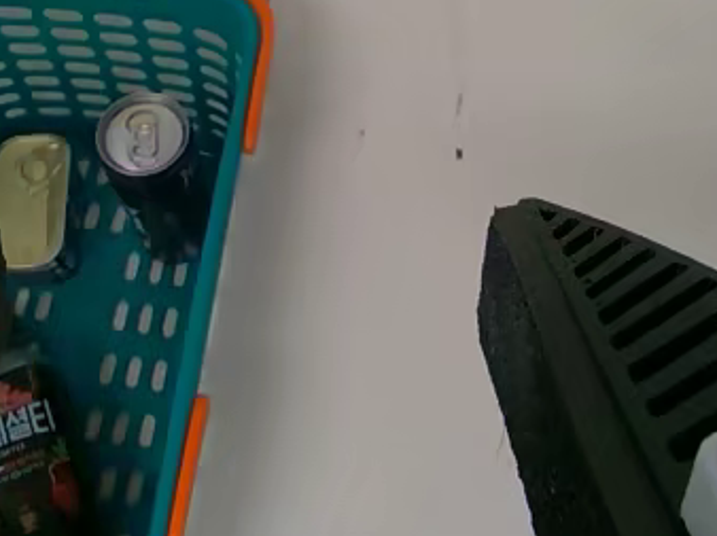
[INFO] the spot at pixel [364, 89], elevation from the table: 0.000 metres.
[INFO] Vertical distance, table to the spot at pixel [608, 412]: 0.354 metres.
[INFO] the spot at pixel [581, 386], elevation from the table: 0.351 metres.
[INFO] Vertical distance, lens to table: 0.437 metres.
